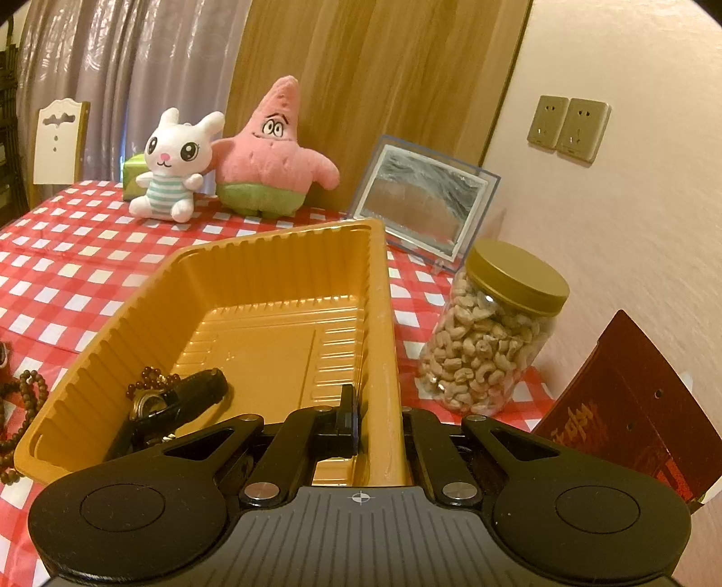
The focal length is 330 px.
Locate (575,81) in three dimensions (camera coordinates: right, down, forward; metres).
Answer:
(0.296, -0.321, 0.313)

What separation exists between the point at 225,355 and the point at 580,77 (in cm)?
53.6

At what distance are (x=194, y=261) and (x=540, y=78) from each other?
0.567 m

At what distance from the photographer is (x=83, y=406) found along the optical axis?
0.446 feet

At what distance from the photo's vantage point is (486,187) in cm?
46.5

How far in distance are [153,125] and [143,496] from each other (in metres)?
1.673

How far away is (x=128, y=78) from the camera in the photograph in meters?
0.962

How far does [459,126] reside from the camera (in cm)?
54.7

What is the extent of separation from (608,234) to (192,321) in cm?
41.5

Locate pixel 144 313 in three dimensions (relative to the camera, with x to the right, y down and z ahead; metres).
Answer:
(-0.155, 0.001, 0.205)

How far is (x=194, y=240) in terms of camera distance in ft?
1.396

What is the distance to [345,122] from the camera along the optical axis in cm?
53.6

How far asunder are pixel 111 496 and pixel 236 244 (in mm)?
244

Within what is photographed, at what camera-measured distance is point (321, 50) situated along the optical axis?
17.82 inches

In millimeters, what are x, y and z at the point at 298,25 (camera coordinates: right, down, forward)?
(-110, -498, 419)

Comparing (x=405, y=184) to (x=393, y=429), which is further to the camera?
(x=405, y=184)

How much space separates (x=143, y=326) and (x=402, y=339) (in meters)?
0.251

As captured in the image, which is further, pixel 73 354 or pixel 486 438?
pixel 73 354

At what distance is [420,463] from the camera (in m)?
0.068

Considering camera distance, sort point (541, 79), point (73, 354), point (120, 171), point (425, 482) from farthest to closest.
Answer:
point (120, 171)
point (541, 79)
point (73, 354)
point (425, 482)

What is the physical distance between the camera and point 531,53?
16.11 inches

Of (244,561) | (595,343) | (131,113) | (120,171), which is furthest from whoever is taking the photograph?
(120,171)

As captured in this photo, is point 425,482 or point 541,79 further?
point 541,79
